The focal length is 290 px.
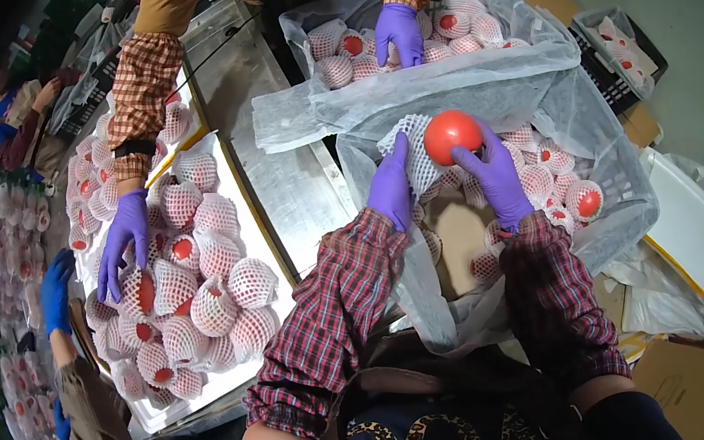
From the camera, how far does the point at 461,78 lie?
1.178 ft

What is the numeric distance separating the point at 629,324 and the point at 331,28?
77.92 inches

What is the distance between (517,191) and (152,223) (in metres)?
0.590

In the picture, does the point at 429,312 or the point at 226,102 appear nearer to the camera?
the point at 429,312

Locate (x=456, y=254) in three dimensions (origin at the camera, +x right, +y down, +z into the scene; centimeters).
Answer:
(22.6, 7.5, 59.8)

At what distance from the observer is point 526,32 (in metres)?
0.447

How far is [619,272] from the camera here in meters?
0.968

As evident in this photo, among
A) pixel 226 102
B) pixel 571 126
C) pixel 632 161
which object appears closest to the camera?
pixel 632 161

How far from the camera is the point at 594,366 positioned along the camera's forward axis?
0.613 ft

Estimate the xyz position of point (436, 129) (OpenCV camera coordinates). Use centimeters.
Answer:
(9.4, -10.7, 31.6)

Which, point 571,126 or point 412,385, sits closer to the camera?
point 412,385

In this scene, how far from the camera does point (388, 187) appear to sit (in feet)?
1.044

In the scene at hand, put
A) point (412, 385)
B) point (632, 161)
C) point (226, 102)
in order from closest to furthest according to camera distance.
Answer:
point (412, 385) < point (632, 161) < point (226, 102)

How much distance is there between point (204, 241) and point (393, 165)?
1.054 ft

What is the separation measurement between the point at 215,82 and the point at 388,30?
489 mm

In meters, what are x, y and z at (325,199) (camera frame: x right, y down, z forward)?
(-0.050, -0.039, 0.535)

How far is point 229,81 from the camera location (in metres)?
0.648

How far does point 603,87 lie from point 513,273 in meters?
0.889

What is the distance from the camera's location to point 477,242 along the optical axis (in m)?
0.604

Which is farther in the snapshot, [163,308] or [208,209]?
[208,209]

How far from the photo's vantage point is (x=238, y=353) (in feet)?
1.291

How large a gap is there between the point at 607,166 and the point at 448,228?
376 millimetres

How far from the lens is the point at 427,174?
0.383 metres
